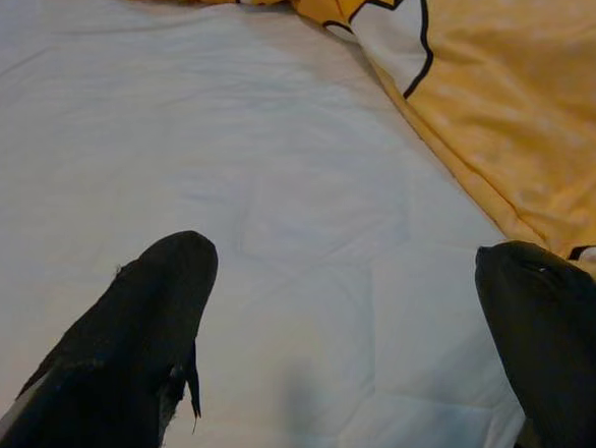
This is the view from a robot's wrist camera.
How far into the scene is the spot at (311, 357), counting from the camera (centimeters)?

27.1cm

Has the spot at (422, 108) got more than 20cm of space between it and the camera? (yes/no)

Yes

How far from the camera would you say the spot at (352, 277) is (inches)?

11.9in

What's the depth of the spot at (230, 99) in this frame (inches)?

17.7in

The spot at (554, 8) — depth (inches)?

13.3in

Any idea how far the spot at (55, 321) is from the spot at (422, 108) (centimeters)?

33.9cm

